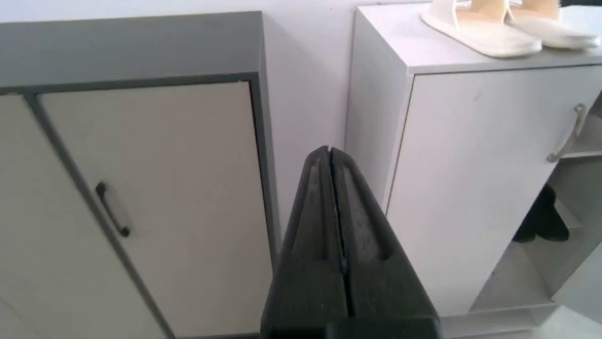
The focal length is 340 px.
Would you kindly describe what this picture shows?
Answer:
A black gripper points toward two pale cabinets against a white wall, with a pair of cream sandal-like items on top of the right one and dark items on a shelf inside it.
How far does the camera sit from pixel (55, 118)?
Answer:
377mm
Figure out whether the dark-topped cabinet at (109, 45) or pixel (438, 79) is nearer the camera.
Answer:
pixel (438, 79)
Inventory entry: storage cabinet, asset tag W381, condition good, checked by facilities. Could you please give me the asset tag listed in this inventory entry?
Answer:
Asset tag W381
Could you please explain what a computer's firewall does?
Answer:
A firewall monitors network traffic and blocks connections that its rules do not allow.
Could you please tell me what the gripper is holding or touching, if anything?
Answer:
The gripper does not appear to be holding or touching anything.
Say the depth of the white cabinet at (396, 35).
Answer:
442mm
What distance separates pixel (363, 154) from the camera?
Answer:
579mm
